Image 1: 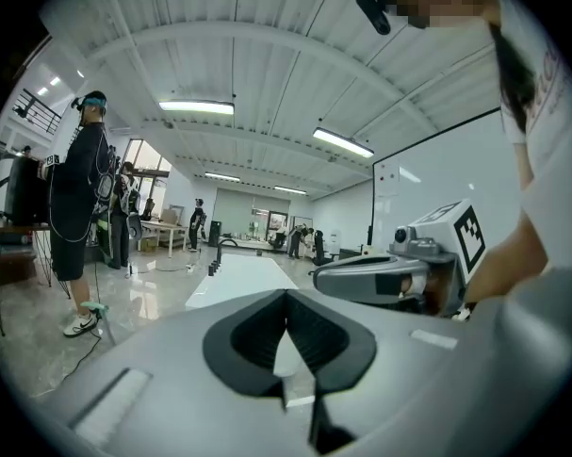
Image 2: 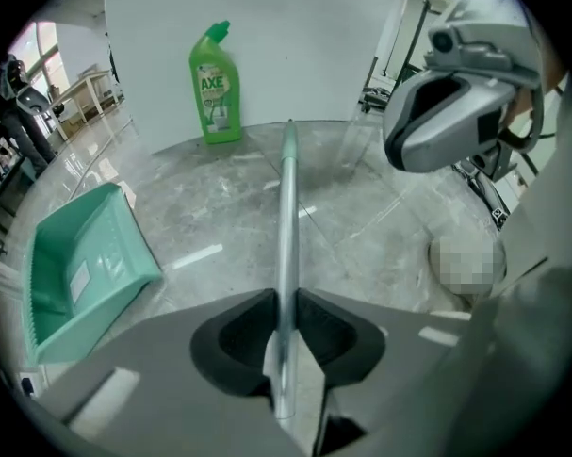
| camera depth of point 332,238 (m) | 0.2 |
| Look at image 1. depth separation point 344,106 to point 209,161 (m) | 2.3 |
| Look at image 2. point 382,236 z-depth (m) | 0.2 |
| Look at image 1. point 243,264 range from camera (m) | 1.6 |
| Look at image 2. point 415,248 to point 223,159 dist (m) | 0.4 |
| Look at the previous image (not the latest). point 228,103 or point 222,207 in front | point 228,103 |
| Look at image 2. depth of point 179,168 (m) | 0.2 |
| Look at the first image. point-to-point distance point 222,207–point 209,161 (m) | 1.7 |
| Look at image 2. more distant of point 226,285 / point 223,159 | point 223,159 |
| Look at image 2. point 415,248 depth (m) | 0.2 |
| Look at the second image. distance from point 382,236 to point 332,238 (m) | 0.1 |
